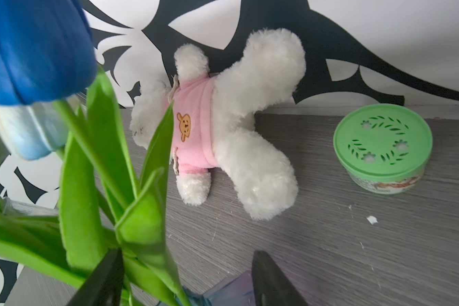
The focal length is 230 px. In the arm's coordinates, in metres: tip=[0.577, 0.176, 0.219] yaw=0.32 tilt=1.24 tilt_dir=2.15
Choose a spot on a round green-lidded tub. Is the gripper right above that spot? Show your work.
Round green-lidded tub: at (383, 136)
Spot straight below the gripper: (321, 300)
Error right in the image ≈ 0.098 m
Error up in the image ≈ 0.103 m
Image right, in the arm's axes = (cos(yaw), sin(yaw)) = (cos(0.32), sin(0.32)) = (0.949, 0.315)
Image up, in the arm's axes = (-sin(yaw), cos(yaw)) = (-0.315, 0.949)
Move = error right * image right + error up * image up = 0.098 * (0.949, 0.315) + 0.103 * (-0.315, 0.949) = (0.061, 0.129) m
Target = tip + move = (0.577, 0.176) + (0.061, 0.129) = (0.638, 0.305) m
Length of the move = sqrt(0.061^2 + 0.129^2) = 0.143 m
Lined up (within 0.02 m)? 0.143 >= 0.02, so no
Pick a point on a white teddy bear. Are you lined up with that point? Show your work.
White teddy bear: at (216, 139)
Spot straight below the gripper: (321, 300)
Error right in the image ≈ -0.056 m
Error up in the image ≈ 0.155 m
Image right, in the arm's axes = (cos(yaw), sin(yaw)) = (cos(0.32), sin(0.32)) = (0.949, 0.315)
Image up, in the arm's axes = (-sin(yaw), cos(yaw)) = (-0.315, 0.949)
Move = error right * image right + error up * image up = -0.056 * (0.949, 0.315) + 0.155 * (-0.315, 0.949) = (-0.102, 0.129) m
Target = tip + move = (0.577, 0.176) + (-0.102, 0.129) = (0.475, 0.305) m
Length of the move = sqrt((-0.102)^2 + 0.129^2) = 0.164 m
Lined up (within 0.02 m)? 0.164 >= 0.02, so no
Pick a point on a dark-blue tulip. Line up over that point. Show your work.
Dark-blue tulip: at (14, 29)
Spot straight below the gripper: (321, 300)
Error right in the image ≈ 0.006 m (as if seen from straight overhead; perspective puts the point's pixel left of the landing spot)
Error up in the image ≈ 0.036 m
Image right, in the arm's axes = (cos(yaw), sin(yaw)) = (cos(0.32), sin(0.32)) = (0.949, 0.315)
Image up, in the arm's axes = (-sin(yaw), cos(yaw)) = (-0.315, 0.949)
Move = error right * image right + error up * image up = 0.006 * (0.949, 0.315) + 0.036 * (-0.315, 0.949) = (-0.006, 0.036) m
Target = tip + move = (0.577, 0.176) + (-0.006, 0.036) = (0.571, 0.212) m
Length of the move = sqrt((-0.006)^2 + 0.036^2) = 0.036 m
Already lined up (within 0.02 m)? 0.036 >= 0.02, so no
